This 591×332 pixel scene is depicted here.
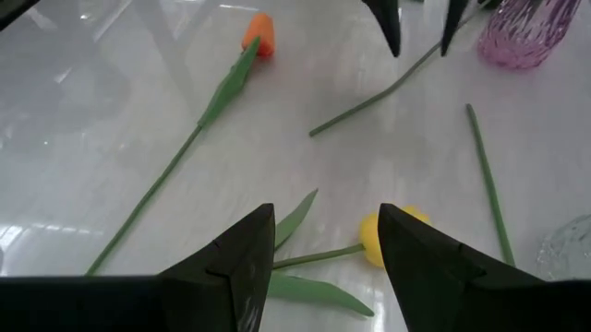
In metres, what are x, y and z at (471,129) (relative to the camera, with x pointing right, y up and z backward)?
(0.160, 0.036, -0.277)

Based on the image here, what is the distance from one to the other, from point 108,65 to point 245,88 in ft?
0.555

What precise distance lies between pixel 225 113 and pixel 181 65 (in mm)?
98

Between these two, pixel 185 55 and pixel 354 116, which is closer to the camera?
pixel 354 116

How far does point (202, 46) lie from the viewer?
0.355 m

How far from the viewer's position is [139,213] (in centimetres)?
23.5

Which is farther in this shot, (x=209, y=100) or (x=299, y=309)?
(x=209, y=100)

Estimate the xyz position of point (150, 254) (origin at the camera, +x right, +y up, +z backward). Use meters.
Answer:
(-0.108, -0.063, -0.216)

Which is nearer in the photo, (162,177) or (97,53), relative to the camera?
(162,177)

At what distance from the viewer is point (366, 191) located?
0.243 m

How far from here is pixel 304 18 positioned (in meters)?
0.382

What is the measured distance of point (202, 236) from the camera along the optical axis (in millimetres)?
224

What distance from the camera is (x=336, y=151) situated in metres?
0.266

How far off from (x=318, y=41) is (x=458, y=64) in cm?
16.0

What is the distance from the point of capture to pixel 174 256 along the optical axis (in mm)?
215

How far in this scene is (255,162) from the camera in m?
0.261

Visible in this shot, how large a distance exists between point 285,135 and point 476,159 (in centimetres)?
16.9

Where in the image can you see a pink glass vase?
(526, 38)
